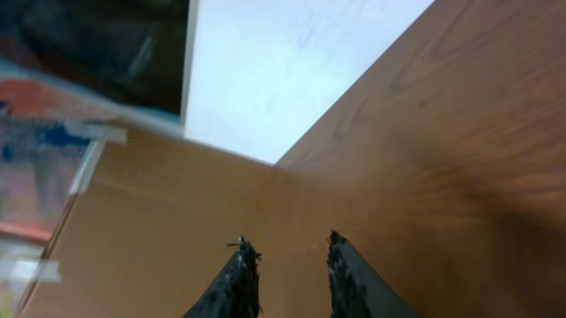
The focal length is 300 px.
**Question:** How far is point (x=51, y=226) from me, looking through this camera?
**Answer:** 35.1 in

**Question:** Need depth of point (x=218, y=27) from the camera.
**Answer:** 23.8 in

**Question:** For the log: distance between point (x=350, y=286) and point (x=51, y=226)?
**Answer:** 43.2 in

